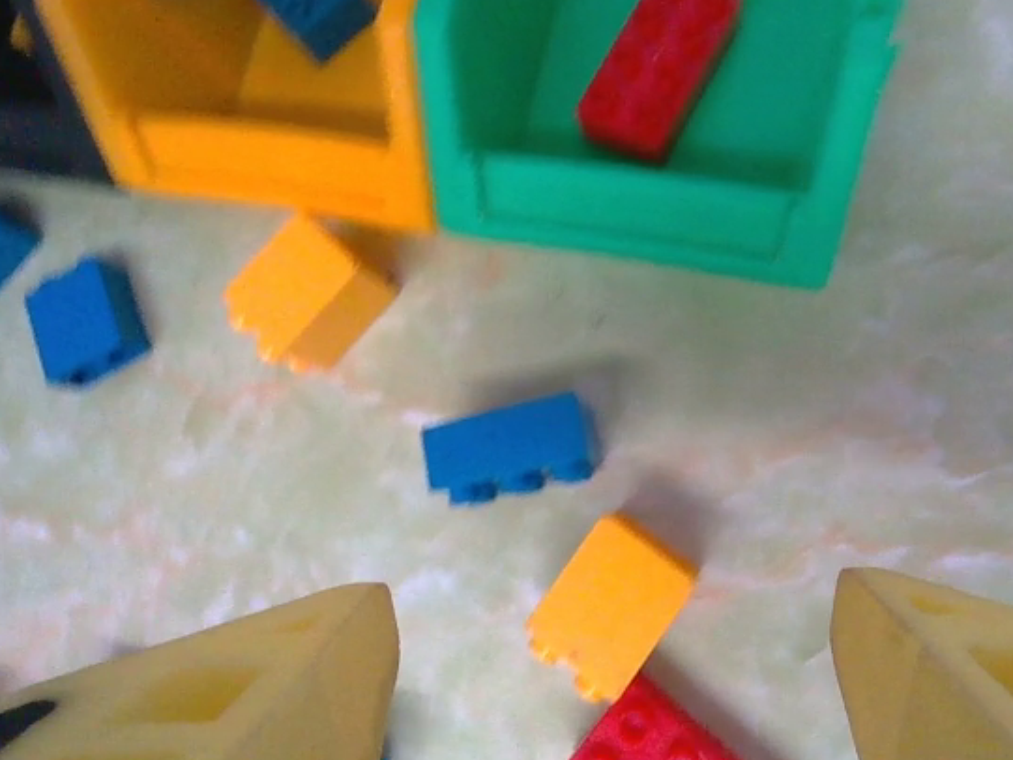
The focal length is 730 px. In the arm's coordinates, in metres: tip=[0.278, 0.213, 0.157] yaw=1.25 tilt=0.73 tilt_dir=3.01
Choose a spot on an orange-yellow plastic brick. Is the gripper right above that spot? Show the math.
Orange-yellow plastic brick: pixel (624, 586)
Spot straight below the gripper: (683, 569)
Offset right in the image ≈ -0.015 m
Offset up in the image ≈ -0.004 m
Image right, in the arm's axes = (cos(yaw), sin(yaw)) = (cos(1.25), sin(1.25)) = (0.315, 0.949)
Image up, in the arm's axes = (-sin(yaw), cos(yaw)) = (-0.949, 0.315)
Move = offset right × image right + offset up × image up = -0.015 × (0.315, 0.949) + (-0.004) × (-0.949, 0.315) = (-0.001, -0.015) m
Goal = tip + move = (0.278, 0.213) + (-0.001, -0.015) = (0.277, 0.198) m
Distance to move = √((-0.001)² + (-0.015)²) = 0.015 m
Lined up (within 0.02 m)? 0.015 < 0.02, so yes
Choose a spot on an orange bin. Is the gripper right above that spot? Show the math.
Orange bin: pixel (205, 100)
Spot straight below the gripper: (683, 569)
Offset right in the image ≈ -0.169 m
Offset up in the image ≈ 0.169 m
Image right, in the arm's axes = (cos(yaw), sin(yaw)) = (cos(1.25), sin(1.25)) = (0.315, 0.949)
Image up, in the arm's axes = (-sin(yaw), cos(yaw)) = (-0.949, 0.315)
Move = offset right × image right + offset up × image up = -0.169 × (0.315, 0.949) + 0.169 × (-0.949, 0.315) = (-0.214, -0.107) m
Goal = tip + move = (0.278, 0.213) + (-0.214, -0.107) = (0.064, 0.106) m
Distance to move = √((-0.214)² + (-0.107)²) = 0.239 m
Lined up (within 0.02 m)? 0.239 ≥ 0.02, so no
